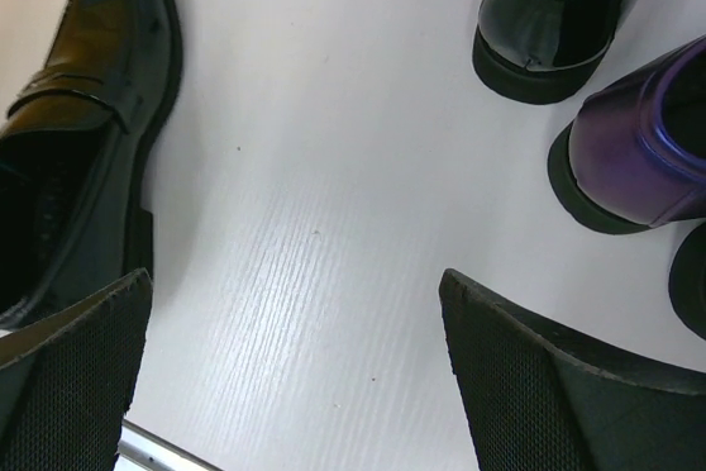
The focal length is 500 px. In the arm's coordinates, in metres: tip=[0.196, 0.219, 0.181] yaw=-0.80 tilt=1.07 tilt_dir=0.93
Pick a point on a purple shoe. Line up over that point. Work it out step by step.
Purple shoe: pixel (628, 161)
Where the gripper would land: (374, 293)
Error right in the image ≈ 0.124 m
Error up in the image ≈ 0.053 m
Image right, in the arm's axes = (cos(yaw), sin(yaw)) = (cos(-0.80), sin(-0.80)) = (0.697, -0.717)
Image up, in the arm's axes = (-sin(yaw), cos(yaw)) = (0.717, 0.697)
Move = error right × image right + error up × image up = 0.124 × (0.697, -0.717) + 0.053 × (0.717, 0.697) = (0.124, -0.052) m
New position = tip + move = (0.196, 0.219) + (0.124, -0.052) = (0.320, 0.167) m
Length of the move = √(0.124² + (-0.052)²) = 0.134 m
Lined up before moving (within 0.02 m)? 0.134 ≥ 0.02, so no
